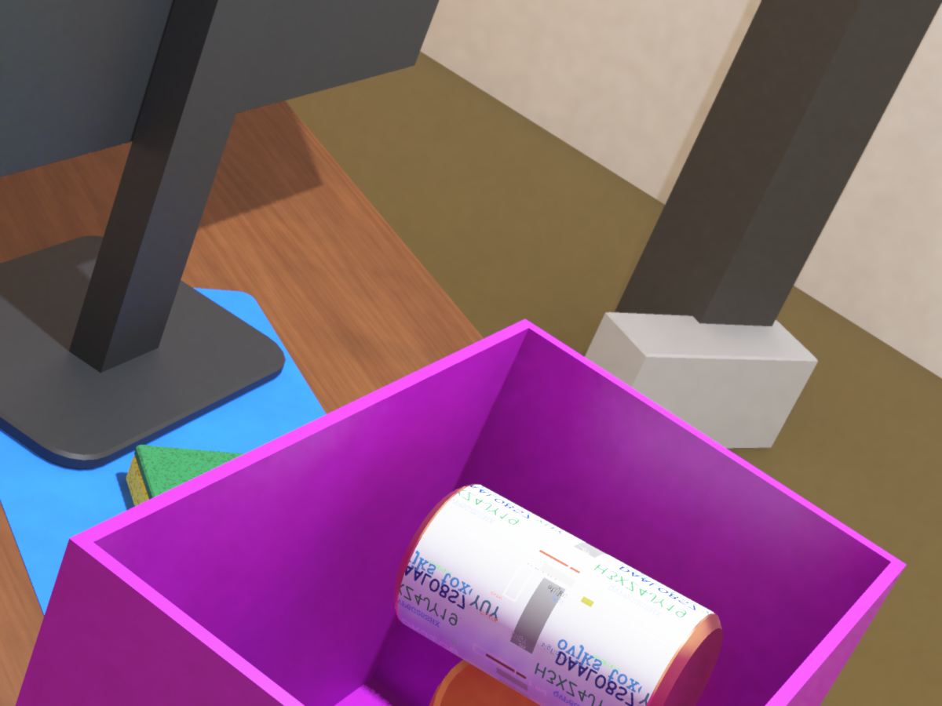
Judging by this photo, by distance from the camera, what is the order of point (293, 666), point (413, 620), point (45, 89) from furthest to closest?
point (45, 89)
point (293, 666)
point (413, 620)

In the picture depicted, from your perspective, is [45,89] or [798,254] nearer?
[45,89]

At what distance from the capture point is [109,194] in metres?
1.24

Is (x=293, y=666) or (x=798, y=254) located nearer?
(x=293, y=666)

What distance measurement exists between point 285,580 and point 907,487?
2.85 m

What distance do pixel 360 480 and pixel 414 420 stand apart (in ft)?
0.12

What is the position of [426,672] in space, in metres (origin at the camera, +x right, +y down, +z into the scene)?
(-0.022, 0.160, 0.869)

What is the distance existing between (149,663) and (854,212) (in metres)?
3.58

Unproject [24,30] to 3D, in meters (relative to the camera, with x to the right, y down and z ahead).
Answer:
(-0.212, -0.153, 0.829)

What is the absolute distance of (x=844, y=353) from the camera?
3.85 metres

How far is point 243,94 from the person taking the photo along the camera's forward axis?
41.13 inches

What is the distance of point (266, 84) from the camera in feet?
3.48

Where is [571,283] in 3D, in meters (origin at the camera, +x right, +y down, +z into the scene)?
(0.211, -0.145, 3.636)

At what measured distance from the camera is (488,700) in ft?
2.46

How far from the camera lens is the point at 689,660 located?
2.182ft

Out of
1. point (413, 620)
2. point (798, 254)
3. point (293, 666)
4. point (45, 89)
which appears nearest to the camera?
point (413, 620)

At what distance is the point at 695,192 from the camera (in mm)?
3187

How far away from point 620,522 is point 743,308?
2.46 meters

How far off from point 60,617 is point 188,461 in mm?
395

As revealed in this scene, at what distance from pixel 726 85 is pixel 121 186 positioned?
2285 millimetres

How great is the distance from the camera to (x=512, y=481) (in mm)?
814

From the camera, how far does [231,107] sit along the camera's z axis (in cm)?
98.3

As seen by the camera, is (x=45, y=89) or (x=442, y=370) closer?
(x=442, y=370)
